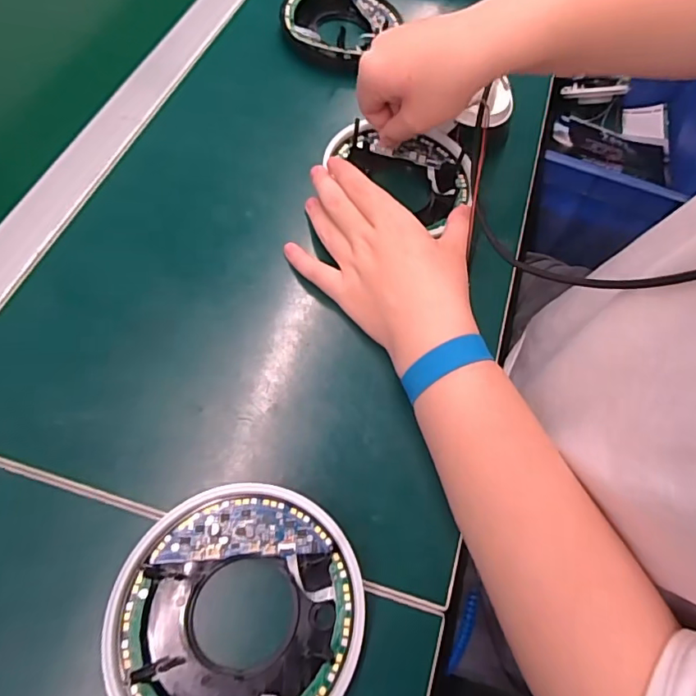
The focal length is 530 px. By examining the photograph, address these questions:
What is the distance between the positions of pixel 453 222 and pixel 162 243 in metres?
0.229

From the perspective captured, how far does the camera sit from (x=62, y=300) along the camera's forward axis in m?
0.393

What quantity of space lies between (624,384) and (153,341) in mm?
315

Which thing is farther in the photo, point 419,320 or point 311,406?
point 311,406

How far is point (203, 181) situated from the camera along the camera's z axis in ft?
1.460

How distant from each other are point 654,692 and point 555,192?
2.157ft

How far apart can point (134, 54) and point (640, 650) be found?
67.69 inches

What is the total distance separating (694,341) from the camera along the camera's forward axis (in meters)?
0.262

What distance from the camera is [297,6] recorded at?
1.758 ft

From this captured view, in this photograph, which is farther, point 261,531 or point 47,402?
point 47,402

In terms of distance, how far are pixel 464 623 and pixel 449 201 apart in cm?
35.5

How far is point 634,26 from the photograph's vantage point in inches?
13.01

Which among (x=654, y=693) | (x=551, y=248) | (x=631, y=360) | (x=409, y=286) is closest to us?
(x=654, y=693)

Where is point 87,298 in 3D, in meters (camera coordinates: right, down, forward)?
(-0.188, -0.039, 0.396)

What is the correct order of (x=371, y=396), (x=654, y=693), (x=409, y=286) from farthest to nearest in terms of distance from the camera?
(x=371, y=396)
(x=409, y=286)
(x=654, y=693)

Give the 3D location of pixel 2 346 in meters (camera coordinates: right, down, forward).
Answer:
(-0.232, -0.003, 0.374)

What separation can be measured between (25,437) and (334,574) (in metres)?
0.211

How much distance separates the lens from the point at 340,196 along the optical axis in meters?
0.393

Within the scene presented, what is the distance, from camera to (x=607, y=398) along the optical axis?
30.9 cm

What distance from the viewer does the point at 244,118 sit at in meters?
0.489

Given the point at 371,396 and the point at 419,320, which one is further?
the point at 371,396

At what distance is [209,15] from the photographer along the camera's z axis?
0.546m

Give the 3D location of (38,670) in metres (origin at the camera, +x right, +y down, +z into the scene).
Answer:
(-0.164, 0.171, 0.307)
